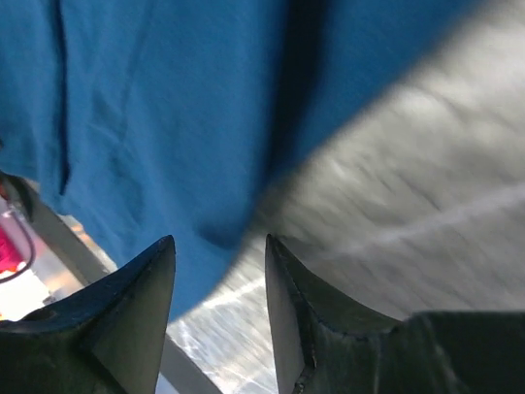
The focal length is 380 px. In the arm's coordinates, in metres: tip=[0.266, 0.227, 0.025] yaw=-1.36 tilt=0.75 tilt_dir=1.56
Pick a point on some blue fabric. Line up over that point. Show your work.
Blue fabric: pixel (154, 93)
Going straight down, the gripper lands at: (233, 233)
Offset right in the picture ≈ -0.040 m
Offset up in the picture ≈ 0.047 m
Picture right, in the arm's axes = (cos(yaw), sin(yaw)) = (cos(-1.36), sin(-1.36)) = (0.209, -0.978)
Picture up, in the arm's axes = (-sin(yaw), cos(yaw)) = (0.978, 0.209)
Move = offset right · picture right + offset up · picture up = -0.040 · (0.209, -0.978) + 0.047 · (0.978, 0.209) = (0.038, 0.049) m
New position = tip + move = (0.266, 0.227) + (0.038, 0.049) = (0.304, 0.276) m
Length of the move = √(0.038² + 0.049²) = 0.062 m
Lined up before moving (within 0.02 m)? 0.062 ≥ 0.02, so no
